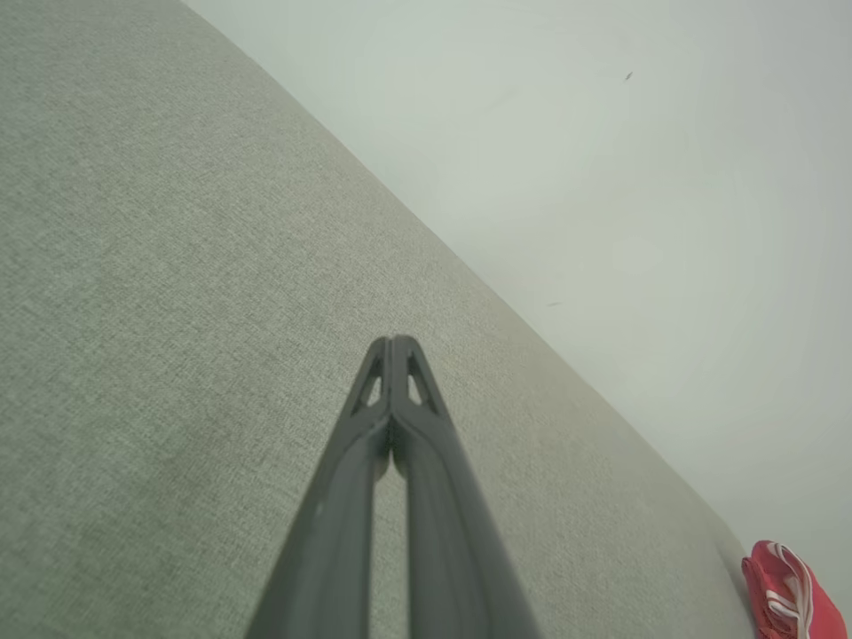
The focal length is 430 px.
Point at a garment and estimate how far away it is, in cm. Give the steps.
Location: (792, 595)
Opposite edges: (750, 601), (820, 586)
Size in the image = √((820 − 750)² + (601 − 586)²) = 72 px
Actual size ≈ 6.6 cm
Distance from the camera = focal length × actual size / size in the image = 430 × 6.6 / 72 = 39.4 cm
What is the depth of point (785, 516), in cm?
77.8
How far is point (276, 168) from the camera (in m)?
0.28
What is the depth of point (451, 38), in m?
0.48
